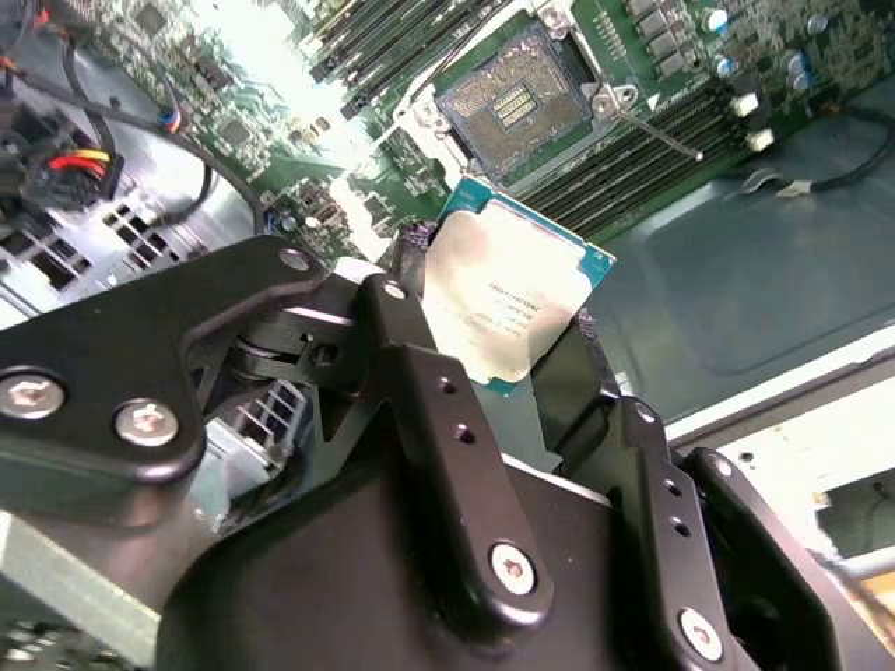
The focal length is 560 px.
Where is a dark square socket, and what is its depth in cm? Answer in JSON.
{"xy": [520, 105], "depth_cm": 26.7}
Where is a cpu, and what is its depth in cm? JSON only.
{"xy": [511, 287], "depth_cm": 14.3}
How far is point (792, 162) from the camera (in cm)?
25.9
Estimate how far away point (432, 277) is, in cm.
14.2
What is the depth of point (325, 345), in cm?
10.8
